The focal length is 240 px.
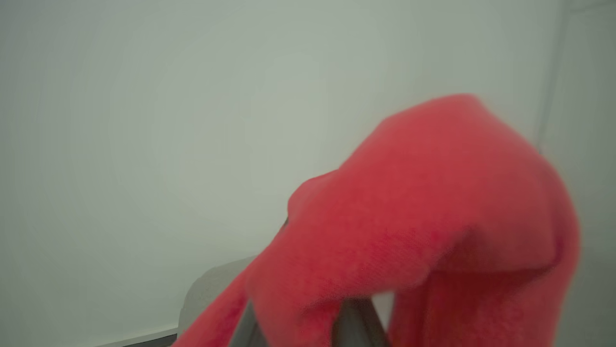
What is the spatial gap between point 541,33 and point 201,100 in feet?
3.596

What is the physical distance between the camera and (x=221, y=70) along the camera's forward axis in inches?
22.44

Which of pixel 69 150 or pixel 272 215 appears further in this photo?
pixel 272 215

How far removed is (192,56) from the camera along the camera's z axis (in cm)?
54.0

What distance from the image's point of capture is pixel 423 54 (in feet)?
2.468

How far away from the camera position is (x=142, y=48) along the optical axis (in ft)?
1.651

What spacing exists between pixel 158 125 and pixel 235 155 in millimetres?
192

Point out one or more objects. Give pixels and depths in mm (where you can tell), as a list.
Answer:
- wall [145, 121]: 550 mm
- seat [211, 284]: 508 mm
- red garment [423, 202]

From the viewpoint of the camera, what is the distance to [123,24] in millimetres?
478

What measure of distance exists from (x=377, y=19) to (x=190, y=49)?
0.512 m

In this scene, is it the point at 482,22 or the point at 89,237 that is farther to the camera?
the point at 482,22

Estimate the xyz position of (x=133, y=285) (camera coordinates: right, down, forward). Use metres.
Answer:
(-0.487, 0.264, 0.651)

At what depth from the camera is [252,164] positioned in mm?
677

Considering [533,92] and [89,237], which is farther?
[533,92]

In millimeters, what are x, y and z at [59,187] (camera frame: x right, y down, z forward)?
(-571, -8, 525)

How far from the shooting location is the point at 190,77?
554 millimetres

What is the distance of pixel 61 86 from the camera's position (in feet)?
1.555

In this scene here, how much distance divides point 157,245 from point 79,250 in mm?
175
